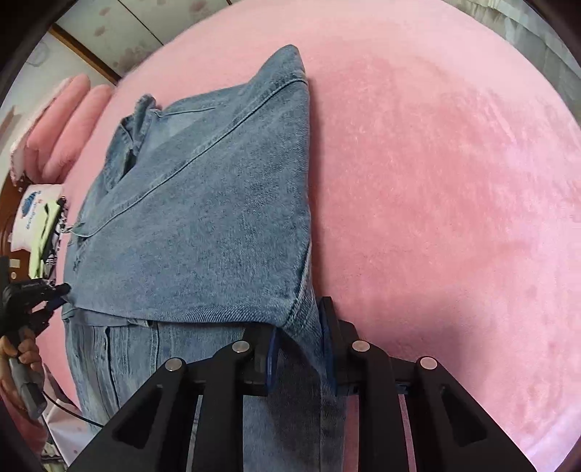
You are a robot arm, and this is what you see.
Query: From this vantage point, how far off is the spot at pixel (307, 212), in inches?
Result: 5.5in
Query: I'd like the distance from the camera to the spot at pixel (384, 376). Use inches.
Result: 2.6in
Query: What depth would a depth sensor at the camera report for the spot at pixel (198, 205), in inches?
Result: 7.1in
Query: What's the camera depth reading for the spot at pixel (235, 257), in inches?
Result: 6.1in
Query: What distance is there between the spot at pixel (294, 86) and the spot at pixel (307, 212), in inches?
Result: 5.1in
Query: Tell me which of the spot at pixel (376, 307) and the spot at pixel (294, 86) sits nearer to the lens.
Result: the spot at pixel (376, 307)
